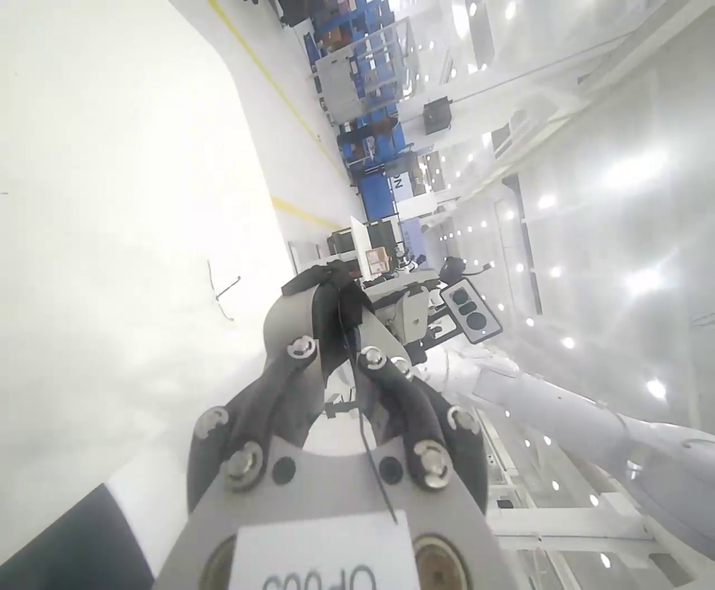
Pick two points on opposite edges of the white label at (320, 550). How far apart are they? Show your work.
Physical size ≈ 3.4 cm
Edges: (236, 550), (412, 550)
Size in the image = 412 - 236 = 176 px
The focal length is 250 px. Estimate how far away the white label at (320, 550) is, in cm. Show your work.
Depth = focal length * physical size / size in the image = 250 * 3.4 / 176 = 4.8 cm
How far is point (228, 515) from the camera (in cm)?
5.4
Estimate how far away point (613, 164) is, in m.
3.31
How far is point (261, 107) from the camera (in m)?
2.25
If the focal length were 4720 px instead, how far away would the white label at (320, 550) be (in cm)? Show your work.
Depth = focal length * physical size / size in the image = 4720 * 3.4 / 176 = 91.2 cm
